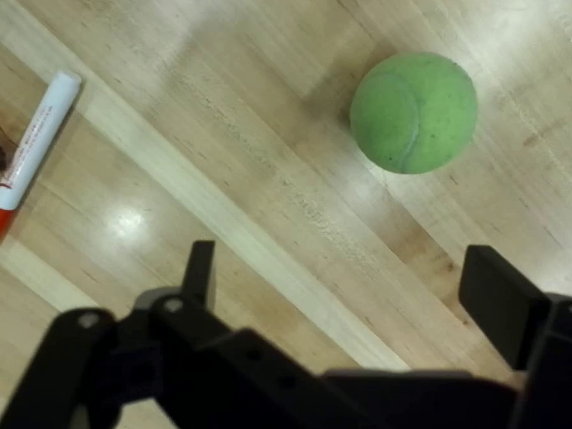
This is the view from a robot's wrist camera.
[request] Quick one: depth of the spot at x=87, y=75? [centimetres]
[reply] 27.6 centimetres
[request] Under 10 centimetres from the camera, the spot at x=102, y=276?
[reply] No
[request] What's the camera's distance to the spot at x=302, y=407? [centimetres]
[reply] 7.6 centimetres
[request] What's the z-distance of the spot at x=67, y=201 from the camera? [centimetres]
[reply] 30.6 centimetres
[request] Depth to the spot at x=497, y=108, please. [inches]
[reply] 11.4 inches
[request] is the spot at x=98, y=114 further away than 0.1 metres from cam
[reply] Yes
